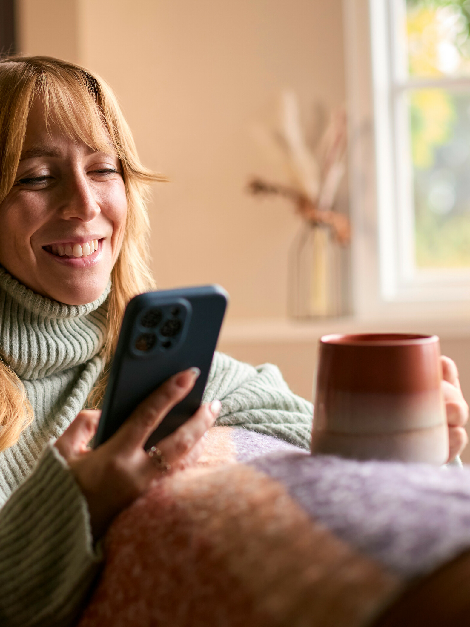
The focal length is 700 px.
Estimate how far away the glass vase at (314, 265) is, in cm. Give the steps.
Edges: (320, 226), (316, 317)
True span ~ 31.5 cm
Span in pixels = sqrt((320 - 316)**2 + (317 - 226)**2) = 91 px
Distance from the camera = focal length * true span / span in pixels = 700 * 31.5 / 91 = 242.3 cm
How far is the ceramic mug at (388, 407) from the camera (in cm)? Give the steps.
Edges: (314, 409), (445, 409)
True span ~ 11.1 cm
Span in pixels = 445 - 314 = 131 px
Distance from the camera = focal length * true span / span in pixels = 700 * 11.1 / 131 = 59.3 cm
